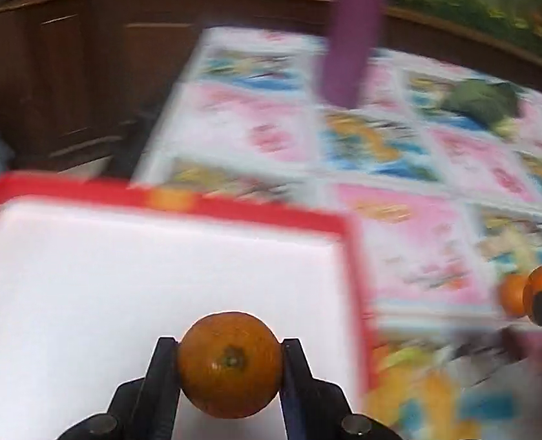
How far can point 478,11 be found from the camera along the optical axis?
120.4 cm

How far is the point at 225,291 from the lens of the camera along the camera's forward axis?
248mm

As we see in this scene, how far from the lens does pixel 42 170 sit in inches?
57.98

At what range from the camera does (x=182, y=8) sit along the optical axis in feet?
3.909

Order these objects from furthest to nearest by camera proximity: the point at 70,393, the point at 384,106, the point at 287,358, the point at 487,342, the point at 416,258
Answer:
1. the point at 384,106
2. the point at 416,258
3. the point at 487,342
4. the point at 70,393
5. the point at 287,358

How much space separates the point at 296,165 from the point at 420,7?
47.30 inches

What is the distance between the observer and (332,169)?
0.382 metres

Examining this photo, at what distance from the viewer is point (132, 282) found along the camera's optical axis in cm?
23.7

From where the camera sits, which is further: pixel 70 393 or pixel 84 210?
pixel 84 210

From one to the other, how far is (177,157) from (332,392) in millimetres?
290

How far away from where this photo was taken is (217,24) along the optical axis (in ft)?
4.040

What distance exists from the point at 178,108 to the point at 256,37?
276mm

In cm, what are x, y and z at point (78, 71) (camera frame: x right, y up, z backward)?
(-71.1, 57.6, -130.8)

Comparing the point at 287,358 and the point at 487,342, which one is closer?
the point at 287,358

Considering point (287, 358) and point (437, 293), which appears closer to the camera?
point (287, 358)

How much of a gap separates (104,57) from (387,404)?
1.487 metres

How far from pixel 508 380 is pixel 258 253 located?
20.7 centimetres

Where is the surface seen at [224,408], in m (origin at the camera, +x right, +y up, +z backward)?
(-0.012, -0.054, -0.104)

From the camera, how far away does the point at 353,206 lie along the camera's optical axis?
1.132ft

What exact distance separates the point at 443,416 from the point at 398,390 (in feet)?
0.118

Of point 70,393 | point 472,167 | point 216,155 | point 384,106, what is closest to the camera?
point 70,393

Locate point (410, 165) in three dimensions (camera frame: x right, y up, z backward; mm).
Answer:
(151, 60, -410)

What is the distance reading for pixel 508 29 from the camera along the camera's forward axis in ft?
3.962
